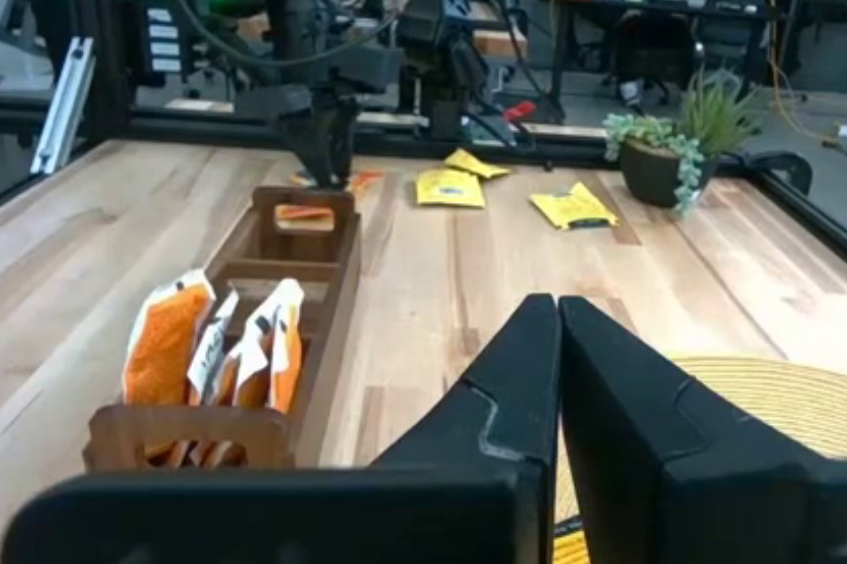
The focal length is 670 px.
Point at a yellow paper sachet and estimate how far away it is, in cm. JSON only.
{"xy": [448, 188], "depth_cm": 65.4}
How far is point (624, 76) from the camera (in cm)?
450.7
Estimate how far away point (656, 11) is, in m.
4.161
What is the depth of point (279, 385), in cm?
25.2
